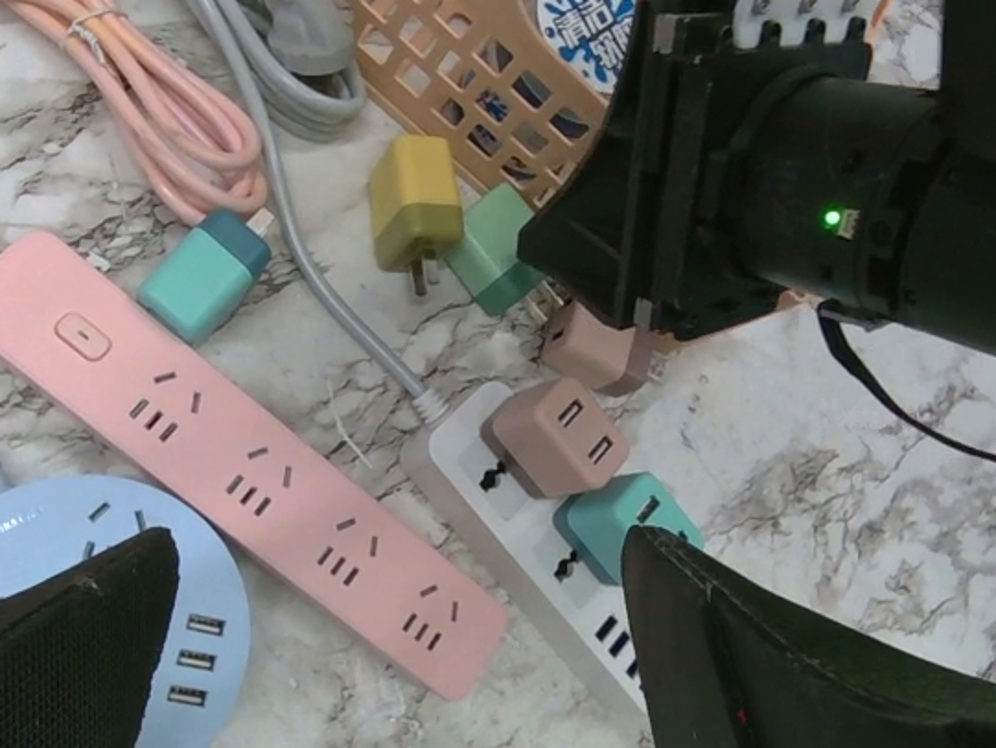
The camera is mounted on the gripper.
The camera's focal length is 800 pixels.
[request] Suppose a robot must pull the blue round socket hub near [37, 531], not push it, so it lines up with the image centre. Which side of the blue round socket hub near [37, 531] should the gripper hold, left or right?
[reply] right
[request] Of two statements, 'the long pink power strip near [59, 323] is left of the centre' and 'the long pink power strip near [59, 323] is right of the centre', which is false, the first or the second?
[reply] the second
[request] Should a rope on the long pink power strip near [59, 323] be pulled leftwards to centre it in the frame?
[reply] no
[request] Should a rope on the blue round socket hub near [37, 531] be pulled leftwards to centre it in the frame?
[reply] no
